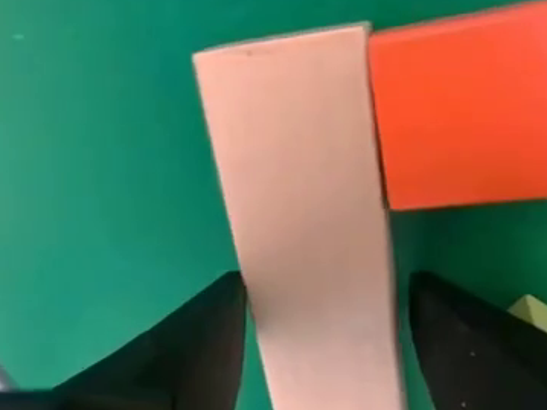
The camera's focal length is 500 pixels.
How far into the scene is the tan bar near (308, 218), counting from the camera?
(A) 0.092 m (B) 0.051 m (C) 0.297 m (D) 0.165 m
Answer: (A)
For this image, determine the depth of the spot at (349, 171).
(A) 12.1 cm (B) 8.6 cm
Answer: (B)
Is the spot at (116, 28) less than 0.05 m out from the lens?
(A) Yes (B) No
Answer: (B)
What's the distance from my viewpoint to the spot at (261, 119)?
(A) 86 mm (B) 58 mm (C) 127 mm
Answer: (A)
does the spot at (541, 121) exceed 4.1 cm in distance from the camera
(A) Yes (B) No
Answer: (A)
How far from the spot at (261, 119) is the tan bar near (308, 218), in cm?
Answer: 2.0 cm.
